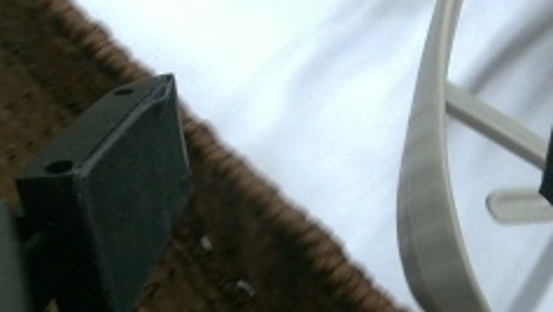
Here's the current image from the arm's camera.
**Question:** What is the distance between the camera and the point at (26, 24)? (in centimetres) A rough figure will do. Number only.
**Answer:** 22

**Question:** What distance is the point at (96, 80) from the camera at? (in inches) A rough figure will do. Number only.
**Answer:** 7

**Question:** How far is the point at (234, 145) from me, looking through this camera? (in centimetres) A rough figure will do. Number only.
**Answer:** 28

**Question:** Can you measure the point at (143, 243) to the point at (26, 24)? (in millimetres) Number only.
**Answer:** 164

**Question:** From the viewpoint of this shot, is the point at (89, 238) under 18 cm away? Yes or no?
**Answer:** Yes

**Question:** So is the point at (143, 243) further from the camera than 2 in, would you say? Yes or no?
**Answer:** Yes

